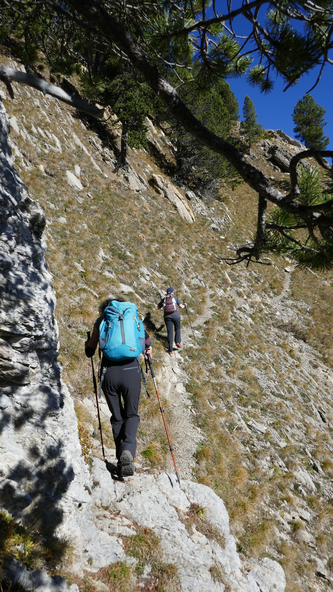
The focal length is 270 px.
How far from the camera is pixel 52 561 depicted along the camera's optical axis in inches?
111

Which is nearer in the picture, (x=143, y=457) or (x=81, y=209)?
(x=143, y=457)

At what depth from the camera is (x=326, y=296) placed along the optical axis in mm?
20000

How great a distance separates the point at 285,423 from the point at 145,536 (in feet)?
20.7

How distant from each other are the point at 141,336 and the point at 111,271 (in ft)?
22.7

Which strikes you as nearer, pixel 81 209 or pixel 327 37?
pixel 327 37

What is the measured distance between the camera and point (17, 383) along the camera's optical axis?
11.7 ft

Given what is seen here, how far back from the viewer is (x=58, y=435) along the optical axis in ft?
12.4

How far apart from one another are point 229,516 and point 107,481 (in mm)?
2654

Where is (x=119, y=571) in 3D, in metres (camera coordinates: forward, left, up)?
(3.13, 0.53, -3.16)

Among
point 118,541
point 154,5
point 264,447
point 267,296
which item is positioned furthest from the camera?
point 267,296

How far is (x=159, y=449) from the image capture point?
540 cm

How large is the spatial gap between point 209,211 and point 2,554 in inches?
1021

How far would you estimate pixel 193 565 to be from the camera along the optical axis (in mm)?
3648

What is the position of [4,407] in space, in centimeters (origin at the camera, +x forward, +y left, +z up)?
(338, 200, -138)

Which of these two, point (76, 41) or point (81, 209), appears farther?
point (81, 209)

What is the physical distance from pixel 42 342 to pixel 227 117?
29939mm

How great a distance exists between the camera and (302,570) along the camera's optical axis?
16.2 feet

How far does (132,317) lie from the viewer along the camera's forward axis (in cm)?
393

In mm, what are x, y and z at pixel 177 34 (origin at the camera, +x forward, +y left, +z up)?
(2361, -97, 2256)

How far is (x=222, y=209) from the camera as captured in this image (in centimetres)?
2848

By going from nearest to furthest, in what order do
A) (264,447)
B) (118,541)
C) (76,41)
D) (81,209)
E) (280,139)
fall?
1. (118,541)
2. (76,41)
3. (264,447)
4. (81,209)
5. (280,139)

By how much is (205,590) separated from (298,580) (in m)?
2.58
